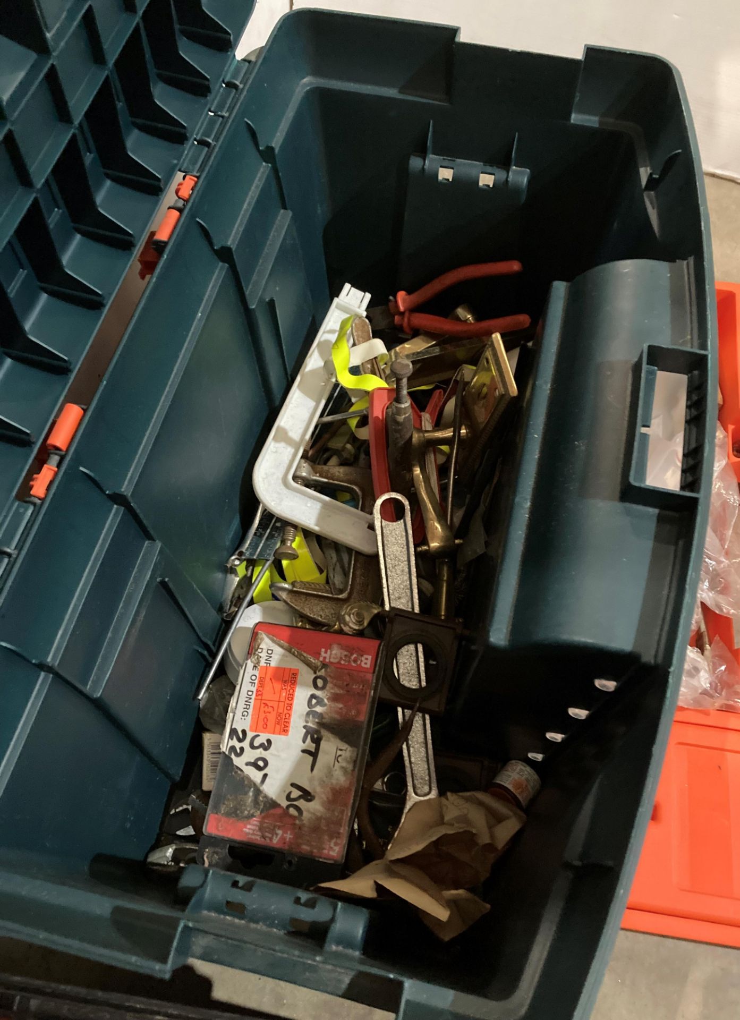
> When you look at this photo, can you tell me which of the two, the red handled pliers seen at (451, 324) or the spot at (67, 98), is positioned farther away from the camera that took it?
[A] the spot at (67, 98) [B] the red handled pliers seen at (451, 324)
B
> Estimate depth: the molded toolbox handle.
[A] 0.323 m [B] 0.617 m [C] 1.178 m [D] 2.248 m
B
> Is the spot at (586, 635) nearer than 0.24 m to the camera or not?
[A] No [B] Yes
A
> Say whether the spot at (627, 849) is located less than 1.2 m from the camera that shot this.
[A] Yes [B] No
A
> For this image, determine the depth of the spot at (177, 165).
[A] 0.712 m [B] 0.349 m
A
> what is distance between the molded toolbox handle seen at (644, 417) and the red handled pliers seen at (451, 324)
[A] 0.248 m [B] 0.504 m [C] 0.719 m [D] 0.353 m
D
> Length of the straight line joining the spot at (67, 98) and the spot at (627, 849)?
[A] 0.595 m [B] 1.214 m [C] 5.052 m [D] 2.477 m
A
